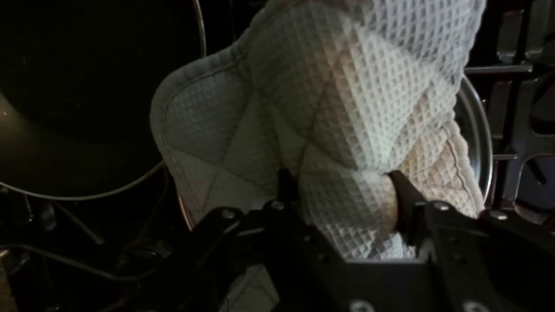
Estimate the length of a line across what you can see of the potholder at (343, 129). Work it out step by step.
True span ~ 15.8 cm
Edges: (151, 129), (458, 129)
Span in pixels = 458 - 151 = 307 px
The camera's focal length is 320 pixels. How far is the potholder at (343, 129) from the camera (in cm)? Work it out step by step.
Distance from the camera = focal length * true span / span in pixels = 320 * 15.8 / 307 = 16.5 cm
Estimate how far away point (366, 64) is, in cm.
12.1
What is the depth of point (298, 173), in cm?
14.4
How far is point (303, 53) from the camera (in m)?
0.124
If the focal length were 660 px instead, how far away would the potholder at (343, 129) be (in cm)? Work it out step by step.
Distance from the camera = focal length * true span / span in pixels = 660 * 15.8 / 307 = 34.0 cm
